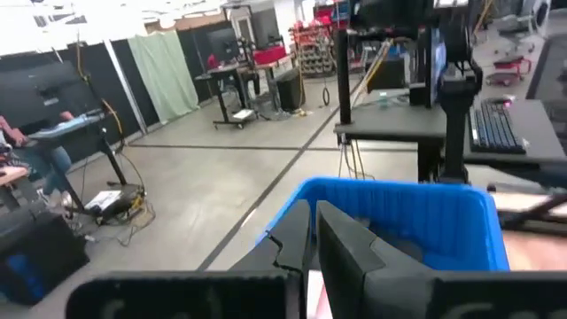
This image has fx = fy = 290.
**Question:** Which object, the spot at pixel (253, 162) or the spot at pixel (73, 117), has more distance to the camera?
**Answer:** The spot at pixel (253, 162)

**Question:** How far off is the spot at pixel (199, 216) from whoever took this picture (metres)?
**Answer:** Around 2.77 m

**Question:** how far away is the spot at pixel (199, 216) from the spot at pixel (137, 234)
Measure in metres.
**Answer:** Around 0.58 m

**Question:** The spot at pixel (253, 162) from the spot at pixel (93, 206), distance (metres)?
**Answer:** Around 1.80 m

